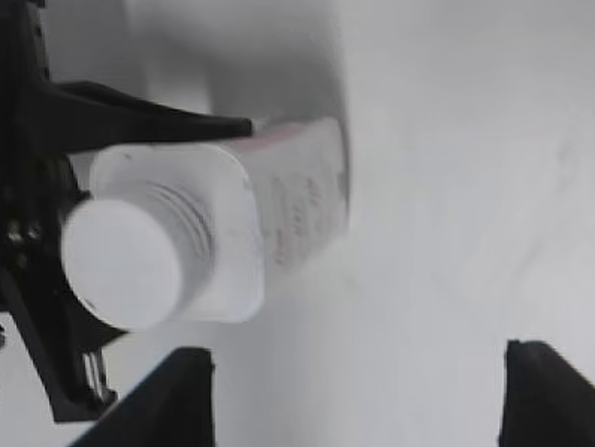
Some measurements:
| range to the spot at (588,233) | 28 cm |
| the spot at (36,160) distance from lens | 28 cm |
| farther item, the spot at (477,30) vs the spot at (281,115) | The spot at (281,115) |
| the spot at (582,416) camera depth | 9 cm |
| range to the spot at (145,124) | 27 cm |
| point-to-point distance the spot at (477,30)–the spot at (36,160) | 17 cm |
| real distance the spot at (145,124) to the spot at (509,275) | 16 cm |
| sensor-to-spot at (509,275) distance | 30 cm |
